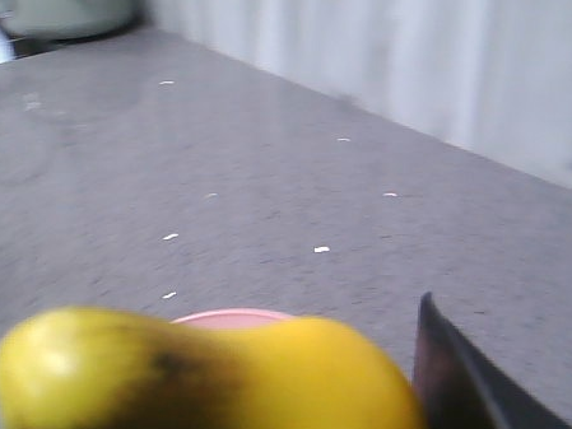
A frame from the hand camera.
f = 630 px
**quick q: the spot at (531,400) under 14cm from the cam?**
Yes.

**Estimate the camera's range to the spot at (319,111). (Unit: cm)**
The spot at (319,111) sits about 82.1cm away.

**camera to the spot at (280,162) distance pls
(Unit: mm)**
Its depth is about 708mm.

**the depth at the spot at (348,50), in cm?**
About 81.2cm from the camera.

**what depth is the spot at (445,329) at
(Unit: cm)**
About 10.3cm from the camera.

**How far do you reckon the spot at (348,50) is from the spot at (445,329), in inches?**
About 29.5in.

